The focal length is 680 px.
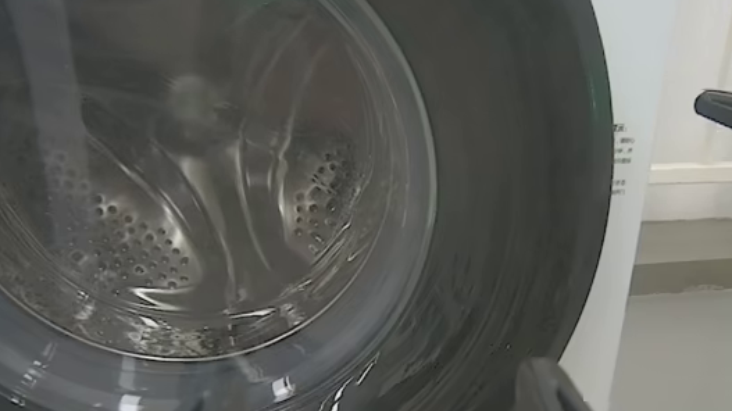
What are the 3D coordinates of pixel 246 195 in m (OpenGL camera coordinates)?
(-0.073, 0.005, -0.432)

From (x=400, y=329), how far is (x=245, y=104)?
16.4 cm

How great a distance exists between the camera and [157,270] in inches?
17.50

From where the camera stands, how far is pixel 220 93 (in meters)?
0.406

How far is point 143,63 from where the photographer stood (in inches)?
15.60

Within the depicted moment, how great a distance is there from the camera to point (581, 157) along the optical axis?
0.369 meters

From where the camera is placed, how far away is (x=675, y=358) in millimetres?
1152

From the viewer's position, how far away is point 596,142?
0.366 m

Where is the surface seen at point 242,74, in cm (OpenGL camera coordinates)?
(-6.8, 7.2, -40.0)

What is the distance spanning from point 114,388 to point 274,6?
263mm

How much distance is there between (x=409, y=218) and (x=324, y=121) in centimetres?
7.7

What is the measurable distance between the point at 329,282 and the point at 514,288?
0.125 meters

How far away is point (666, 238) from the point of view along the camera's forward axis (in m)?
1.556

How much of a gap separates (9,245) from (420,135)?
260 mm

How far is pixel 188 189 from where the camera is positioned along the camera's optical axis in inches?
16.91

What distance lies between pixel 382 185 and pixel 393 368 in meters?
0.114

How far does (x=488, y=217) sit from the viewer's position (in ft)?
1.270

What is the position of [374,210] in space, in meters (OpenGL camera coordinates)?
(0.006, -0.004, -0.428)
